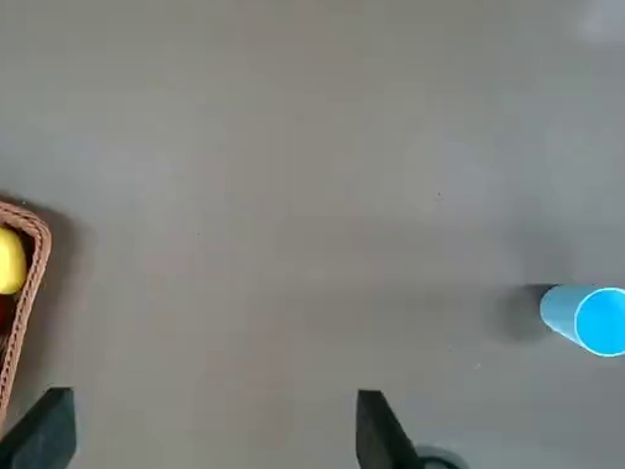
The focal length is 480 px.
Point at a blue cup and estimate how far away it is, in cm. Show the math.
Pixel: (597, 317)
Edge pixels: (587, 350), (590, 287)
Size in the image = sqrt((590 - 587)^2 + (350 - 287)^2) = 63 px
True size: about 7.1 cm
Depth = focal length * true size / size in the image = 480 * 7.1 / 63 = 54.1 cm
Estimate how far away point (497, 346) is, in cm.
60.8
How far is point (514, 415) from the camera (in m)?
0.61
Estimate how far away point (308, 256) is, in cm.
60.0
